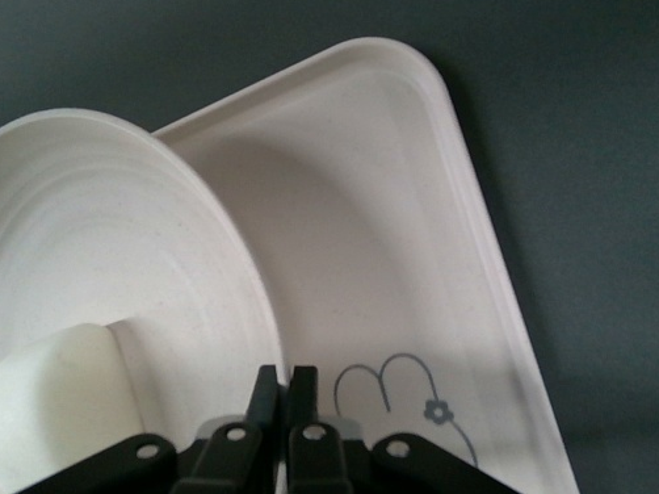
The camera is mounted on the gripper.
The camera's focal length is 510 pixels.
How far is the tray at pixel (412,209) from where the picture was taken? Tell me briefly. Looks like 19.6 cm.
I'd like the distance from the camera to the bun at pixel (59,400). Tell me briefly. Around 18.0 cm.
Pixel (97,83): less than 10 cm from camera? Write 1 for yes and 0 for no. 0
What depth would a depth sensor at the camera report for pixel (618,365)? Tell me briefly. I'd estimate 17.6 cm.
Tell me the distance from the camera to pixel (369,330). Tell me briefly. It's 20.3 cm away.
How far does pixel (498,101) lie from the point of view of this shot? Tell me briefly. About 18.8 cm from the camera.
Between the tray at pixel (412,209) and the bun at pixel (59,400), what's the distance? Tell me briefly. Around 14.7 cm.
Estimate depth: pixel (412,51). Tell me briefly. 19.3 cm from the camera.
